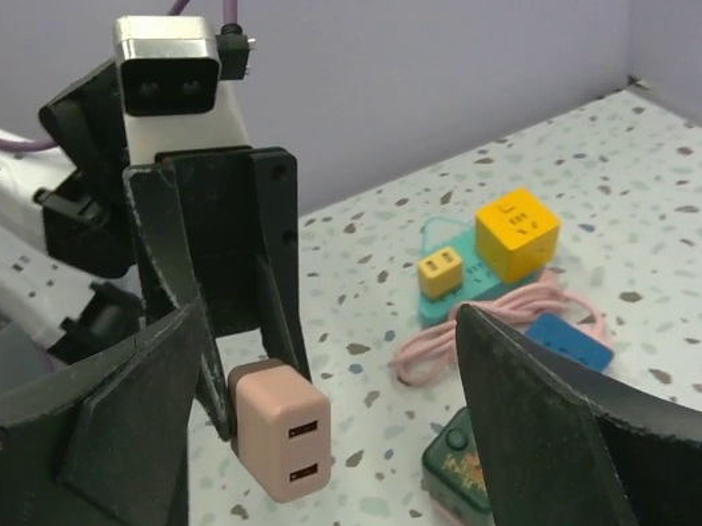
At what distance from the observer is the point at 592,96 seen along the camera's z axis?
83.6 cm

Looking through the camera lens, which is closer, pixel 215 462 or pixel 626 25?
pixel 215 462

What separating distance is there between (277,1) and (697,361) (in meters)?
0.589

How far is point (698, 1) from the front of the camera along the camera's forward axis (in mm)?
650

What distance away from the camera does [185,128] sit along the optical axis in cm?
24.4

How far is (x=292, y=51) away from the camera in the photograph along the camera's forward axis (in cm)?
67.6

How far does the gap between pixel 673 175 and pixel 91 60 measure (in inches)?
27.37

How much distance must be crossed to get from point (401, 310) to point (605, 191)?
29.0cm

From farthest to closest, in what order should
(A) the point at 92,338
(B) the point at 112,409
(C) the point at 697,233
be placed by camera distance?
(C) the point at 697,233 > (A) the point at 92,338 > (B) the point at 112,409

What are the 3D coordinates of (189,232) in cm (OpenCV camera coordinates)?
(-7.9, -1.5, 25.3)

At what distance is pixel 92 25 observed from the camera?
57.2 cm

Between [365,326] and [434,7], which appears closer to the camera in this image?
[365,326]

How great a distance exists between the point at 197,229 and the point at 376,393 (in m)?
0.313

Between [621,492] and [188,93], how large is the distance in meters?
0.223

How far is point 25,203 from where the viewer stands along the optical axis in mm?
337

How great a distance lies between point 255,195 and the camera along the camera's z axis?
247 mm

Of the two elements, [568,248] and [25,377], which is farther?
[25,377]

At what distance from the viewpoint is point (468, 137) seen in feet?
2.697

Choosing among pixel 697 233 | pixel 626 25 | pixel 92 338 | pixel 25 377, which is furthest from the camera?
pixel 626 25

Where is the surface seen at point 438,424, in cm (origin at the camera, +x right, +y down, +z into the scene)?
(7.8, 14.4, 47.2)

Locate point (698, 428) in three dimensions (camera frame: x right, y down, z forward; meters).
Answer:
(0.040, 0.019, 0.062)

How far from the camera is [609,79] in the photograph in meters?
0.826

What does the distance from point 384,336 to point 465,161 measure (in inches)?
12.73
